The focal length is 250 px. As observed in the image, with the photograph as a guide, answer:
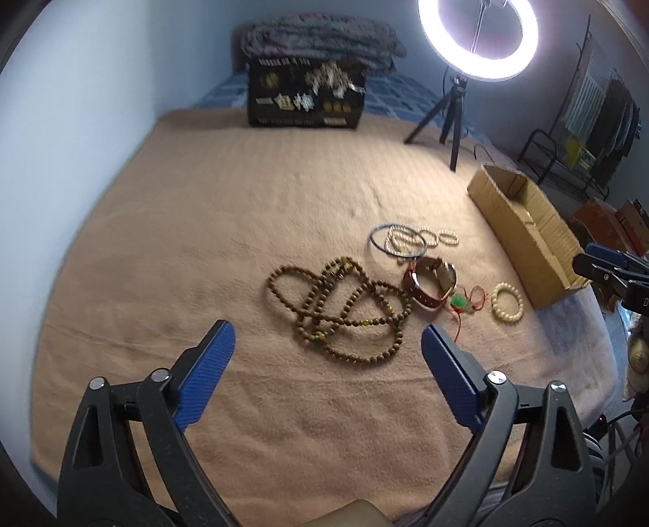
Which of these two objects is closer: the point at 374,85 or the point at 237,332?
the point at 237,332

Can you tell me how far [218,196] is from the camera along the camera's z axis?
303 mm

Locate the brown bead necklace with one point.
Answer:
[339, 310]

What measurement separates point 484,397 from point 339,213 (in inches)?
10.67

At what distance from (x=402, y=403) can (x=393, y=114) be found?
2.373 feet

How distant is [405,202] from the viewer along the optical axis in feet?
1.121

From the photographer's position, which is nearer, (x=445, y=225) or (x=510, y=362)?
(x=510, y=362)

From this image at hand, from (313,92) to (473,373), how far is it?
500mm

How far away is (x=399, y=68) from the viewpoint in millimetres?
1259

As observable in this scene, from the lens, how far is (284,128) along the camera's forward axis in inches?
17.61

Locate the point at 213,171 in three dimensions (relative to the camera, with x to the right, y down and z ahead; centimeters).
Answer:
(-16.8, -12.8, 33.5)

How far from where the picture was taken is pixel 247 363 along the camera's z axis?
18.9 cm

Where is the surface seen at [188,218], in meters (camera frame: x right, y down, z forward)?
(-0.169, -0.046, 0.273)

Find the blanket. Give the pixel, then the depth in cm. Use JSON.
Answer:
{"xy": [203, 243], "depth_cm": 25.4}

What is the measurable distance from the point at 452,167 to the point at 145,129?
26.10 inches

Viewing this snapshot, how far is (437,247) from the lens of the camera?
295 mm

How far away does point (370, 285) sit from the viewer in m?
0.241

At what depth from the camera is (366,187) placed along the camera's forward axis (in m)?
0.351

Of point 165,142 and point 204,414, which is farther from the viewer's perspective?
point 165,142
